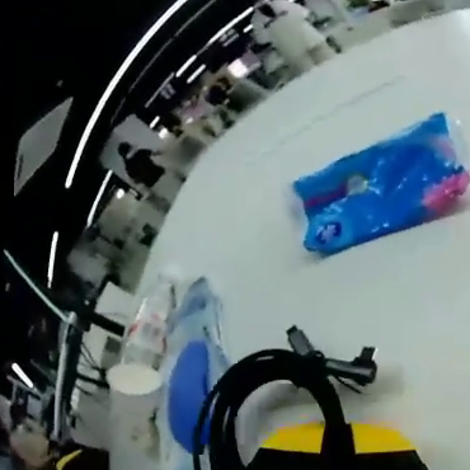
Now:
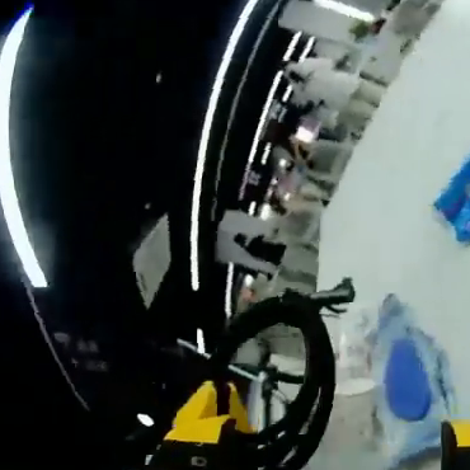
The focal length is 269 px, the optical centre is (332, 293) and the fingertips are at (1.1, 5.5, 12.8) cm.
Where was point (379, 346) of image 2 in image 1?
[174, 337]
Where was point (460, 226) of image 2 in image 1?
[317, 227]
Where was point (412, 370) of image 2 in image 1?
[196, 386]
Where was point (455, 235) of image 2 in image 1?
[304, 237]
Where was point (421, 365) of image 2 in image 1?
[205, 384]
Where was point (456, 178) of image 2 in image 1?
[343, 161]
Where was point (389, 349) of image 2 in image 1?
[183, 347]
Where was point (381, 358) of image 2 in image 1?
[173, 354]
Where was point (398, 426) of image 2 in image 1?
[173, 446]
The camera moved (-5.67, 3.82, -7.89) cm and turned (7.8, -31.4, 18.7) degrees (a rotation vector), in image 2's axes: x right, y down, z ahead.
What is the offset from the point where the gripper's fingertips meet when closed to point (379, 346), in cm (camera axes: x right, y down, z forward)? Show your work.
Match in image 1: (174, 337)
Lens distortion: too large to triangulate
Depth by eye ≈ 37.3 cm
Right of the camera ≈ 6.7 cm
Down from the camera ≈ 7.5 cm
Offset = (right, down, depth) - fingertips = (6.7, 7.5, 37.3) - (1.1, 5.5, 12.8) = (5.6, 2.0, 24.5) cm
Would closing now pinch that exact spot? no
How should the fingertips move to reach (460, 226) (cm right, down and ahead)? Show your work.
Match in image 1: (317, 227)
Lens distortion: too large to triangulate
Depth by eye ≈ 26.2 cm
Right of the camera ≈ 13.9 cm
Down from the camera ≈ -7.2 cm
Offset = (right, down, depth) - fingertips = (13.9, -7.2, 26.2) - (1.1, 5.5, 12.8) = (12.8, -12.7, 13.4) cm
Would closing now pinch that exact spot? no
